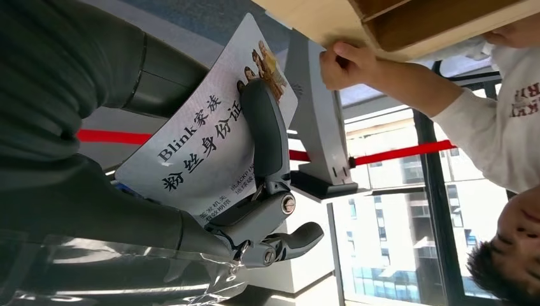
the surface at (289, 13) distance from viewpoint (inches): 14.3
the surface at (350, 41) z distance from camera (inches): 17.4
closer one (the surface at (338, 74), the surface at (299, 13)): surface at (299, 13)
distance from camera to the surface at (462, 65) (inches): 35.9
line length the surface at (462, 65) to the surface at (305, 14) (inches): 32.1
